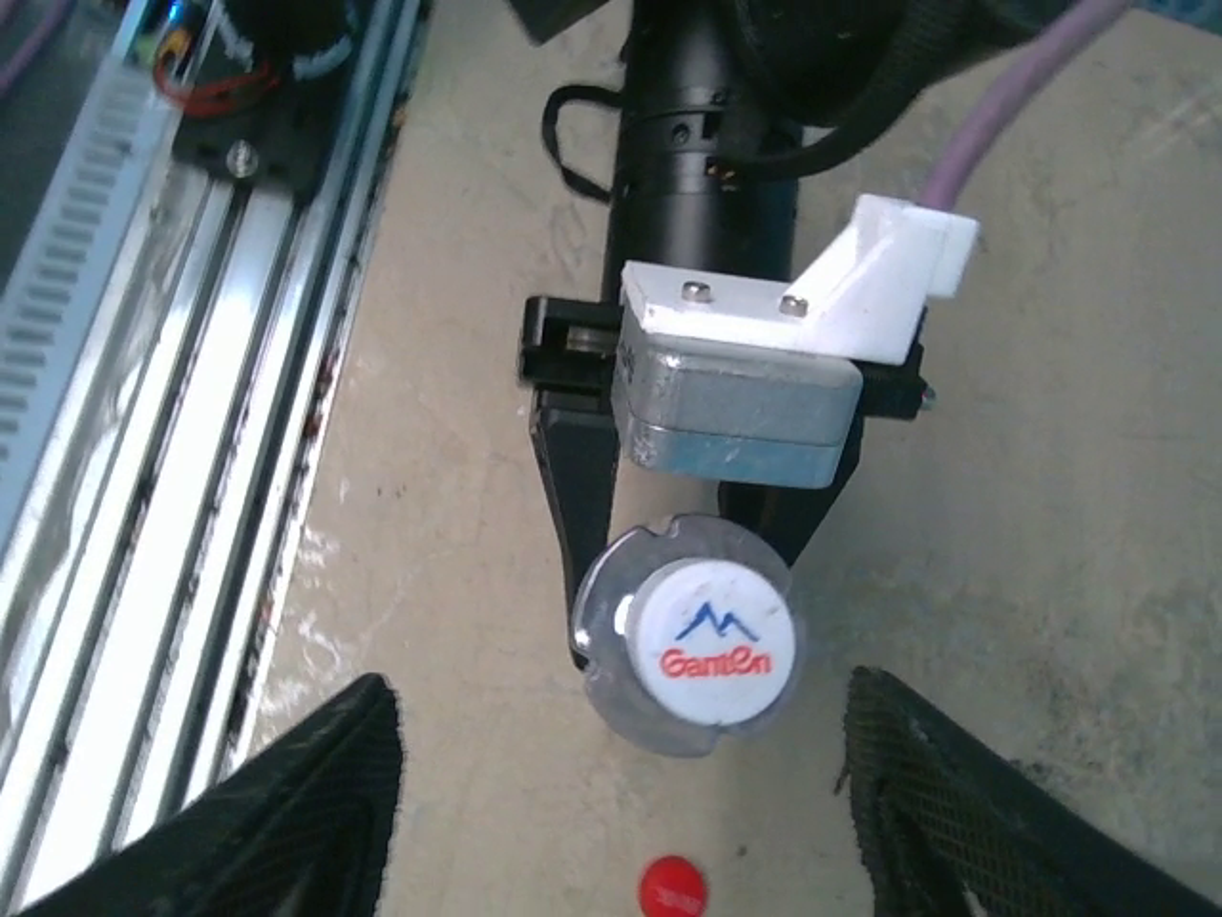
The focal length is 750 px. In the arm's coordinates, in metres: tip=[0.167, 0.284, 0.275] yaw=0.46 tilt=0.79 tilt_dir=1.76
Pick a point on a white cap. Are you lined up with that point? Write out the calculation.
White cap: pixel (709, 642)
Spot straight below the gripper: (472, 676)
Offset right in the picture ≈ 0.027 m
Offset up in the picture ≈ 0.010 m
Picture right, in the arm's axes = (cos(yaw), sin(yaw)) = (cos(0.46), sin(0.46)) = (0.896, 0.444)
Picture up, in the arm's axes = (-sin(yaw), cos(yaw)) = (-0.444, 0.896)
Move = offset right × picture right + offset up × picture up = 0.027 × (0.896, 0.444) + 0.010 × (-0.444, 0.896) = (0.020, 0.021) m
New position = tip + move = (0.167, 0.284) + (0.020, 0.021) = (0.187, 0.305) m
Distance to move = √(0.020² + 0.021²) = 0.029 m
Lined up (within 0.02 m)? 0.029 ≥ 0.02, so no
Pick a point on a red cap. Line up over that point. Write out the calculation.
Red cap: pixel (671, 887)
Spot straight below the gripper: (472, 676)
Offset right in the picture ≈ 0.092 m
Offset up in the picture ≈ -0.091 m
Picture right, in the arm's axes = (cos(yaw), sin(yaw)) = (cos(0.46), sin(0.46)) = (0.896, 0.444)
Picture up, in the arm's axes = (-sin(yaw), cos(yaw)) = (-0.444, 0.896)
Move = offset right × picture right + offset up × picture up = 0.092 × (0.896, 0.444) + (-0.091) × (-0.444, 0.896) = (0.123, -0.041) m
New position = tip + move = (0.167, 0.284) + (0.123, -0.041) = (0.290, 0.243) m
Distance to move = √(0.123² + (-0.041)²) = 0.130 m
Lined up to begin with (within 0.02 m)? 0.130 ≥ 0.02, so no
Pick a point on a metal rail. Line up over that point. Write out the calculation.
Metal rail: pixel (172, 383)
Spot straight below the gripper: (472, 676)
Offset right in the picture ≈ -0.148 m
Offset up in the picture ≈ 0.134 m
Picture right, in the arm's axes = (cos(yaw), sin(yaw)) = (cos(0.46), sin(0.46)) = (0.896, 0.444)
Picture up, in the arm's axes = (-sin(yaw), cos(yaw)) = (-0.444, 0.896)
Move = offset right × picture right + offset up × picture up = -0.148 × (0.896, 0.444) + 0.134 × (-0.444, 0.896) = (-0.192, 0.054) m
New position = tip + move = (0.167, 0.284) + (-0.192, 0.054) = (-0.025, 0.338) m
Distance to move = √((-0.192)² + 0.054²) = 0.199 m
Lined up to begin with (within 0.02 m)? 0.199 ≥ 0.02, so no
